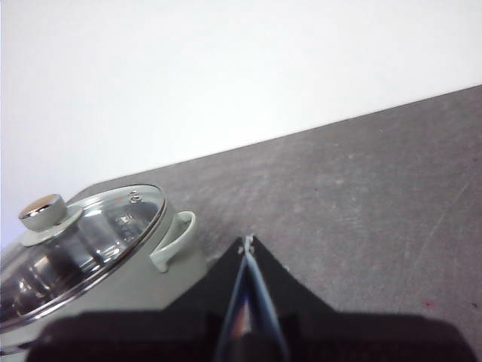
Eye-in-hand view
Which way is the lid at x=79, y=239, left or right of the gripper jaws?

Left, that's it.

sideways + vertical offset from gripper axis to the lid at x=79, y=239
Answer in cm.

Move the gripper 22.4 centimeters left and 16.8 centimeters down.

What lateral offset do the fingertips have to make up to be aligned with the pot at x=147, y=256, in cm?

Something like 9.6 centimeters left.

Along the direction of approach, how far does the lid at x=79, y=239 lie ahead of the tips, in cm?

28.3 centimeters.

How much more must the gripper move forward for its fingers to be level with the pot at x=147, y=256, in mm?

About 167 millimeters along the axis.

